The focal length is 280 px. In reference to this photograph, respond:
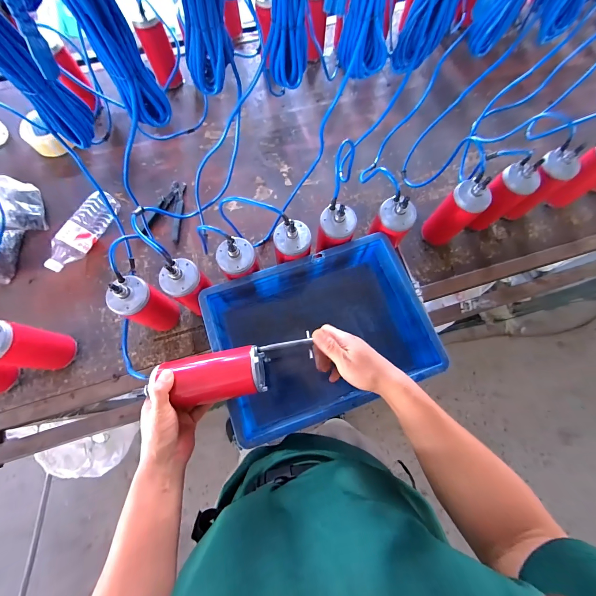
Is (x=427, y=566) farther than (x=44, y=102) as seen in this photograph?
No

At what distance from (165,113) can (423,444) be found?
63.1 centimetres

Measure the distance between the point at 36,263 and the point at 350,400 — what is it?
0.815 m

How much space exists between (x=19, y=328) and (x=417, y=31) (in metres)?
0.870

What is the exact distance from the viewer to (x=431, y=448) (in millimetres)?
380

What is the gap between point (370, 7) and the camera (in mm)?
395

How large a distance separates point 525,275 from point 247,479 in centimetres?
144.9

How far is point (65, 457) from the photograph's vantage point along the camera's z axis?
1053 millimetres

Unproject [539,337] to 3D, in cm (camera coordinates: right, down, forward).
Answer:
(124.9, 20.5, 145.4)

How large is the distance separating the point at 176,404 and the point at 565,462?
1.681 metres

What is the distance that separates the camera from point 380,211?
57.7 cm

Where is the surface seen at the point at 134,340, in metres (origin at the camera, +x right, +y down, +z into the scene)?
(-0.381, 0.100, 0.654)

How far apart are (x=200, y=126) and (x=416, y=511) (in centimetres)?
100.5

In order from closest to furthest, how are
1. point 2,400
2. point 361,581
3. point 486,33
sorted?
point 361,581
point 486,33
point 2,400

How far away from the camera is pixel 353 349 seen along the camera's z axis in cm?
42.6

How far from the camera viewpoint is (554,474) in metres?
1.225

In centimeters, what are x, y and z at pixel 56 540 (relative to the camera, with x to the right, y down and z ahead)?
(-102.4, 103.0, 119.2)

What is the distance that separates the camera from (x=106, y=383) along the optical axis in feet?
2.058

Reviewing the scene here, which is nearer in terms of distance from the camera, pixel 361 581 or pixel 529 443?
pixel 361 581

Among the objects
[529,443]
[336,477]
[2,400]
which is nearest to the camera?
[336,477]

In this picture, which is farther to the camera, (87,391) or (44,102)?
(87,391)

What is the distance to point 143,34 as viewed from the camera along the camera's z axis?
0.723 meters

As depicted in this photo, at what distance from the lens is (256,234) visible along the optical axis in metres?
0.754
